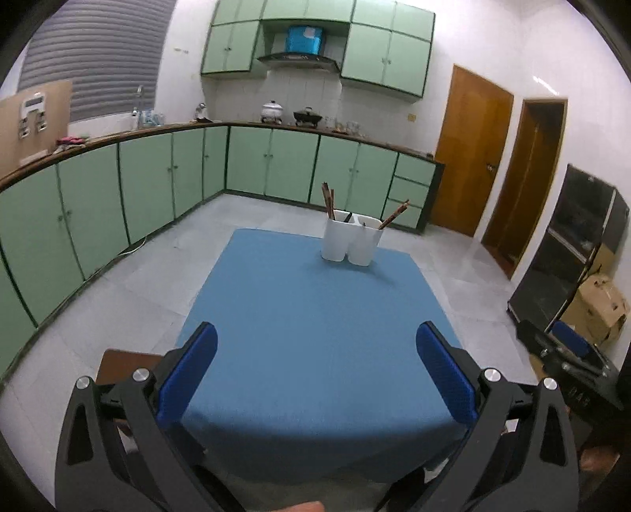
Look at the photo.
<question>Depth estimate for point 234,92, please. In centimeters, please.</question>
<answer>234.4 centimeters.</answer>
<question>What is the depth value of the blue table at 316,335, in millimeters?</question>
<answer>443 millimeters.</answer>
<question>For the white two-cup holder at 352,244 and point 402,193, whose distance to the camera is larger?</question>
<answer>Point 402,193.</answer>
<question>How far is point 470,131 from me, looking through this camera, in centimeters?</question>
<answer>213.3 centimeters.</answer>
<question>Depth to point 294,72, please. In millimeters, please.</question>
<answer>2159 millimeters.</answer>
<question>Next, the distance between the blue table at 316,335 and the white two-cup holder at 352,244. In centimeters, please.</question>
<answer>29.6 centimeters.</answer>
